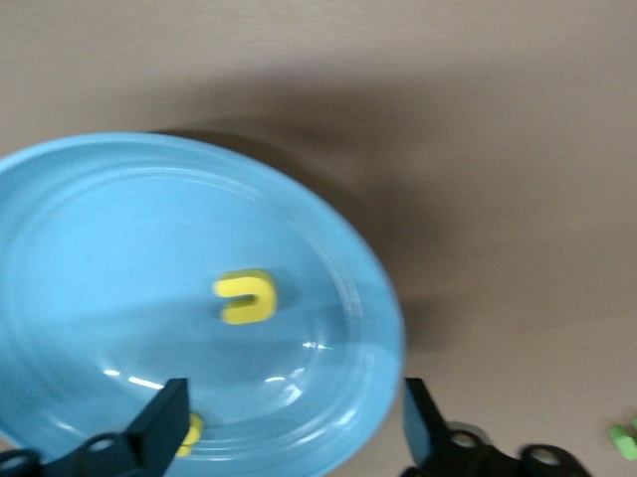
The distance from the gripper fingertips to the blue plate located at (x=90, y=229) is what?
110 mm

